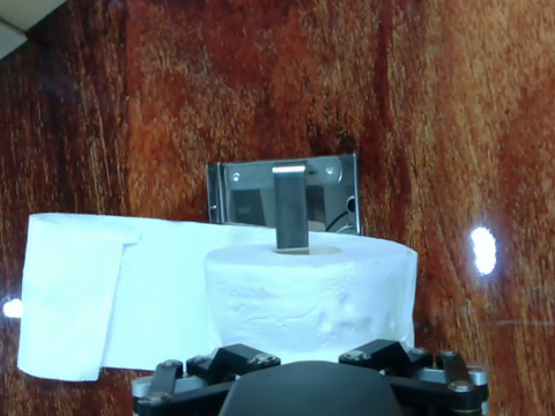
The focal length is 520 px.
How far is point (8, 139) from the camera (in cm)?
37.0
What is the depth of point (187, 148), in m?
0.367
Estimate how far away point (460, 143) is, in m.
0.362
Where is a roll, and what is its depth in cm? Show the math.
Location: (302, 305)
Endpoints: (209, 301), (413, 296)
Apparent size = sqrt((413 - 209)^2 + (301 - 296)^2) = 204 px
True size: about 9.3 cm
Depth = focal length * true size / apparent size = 520 * 9.3 / 204 = 23.7 cm
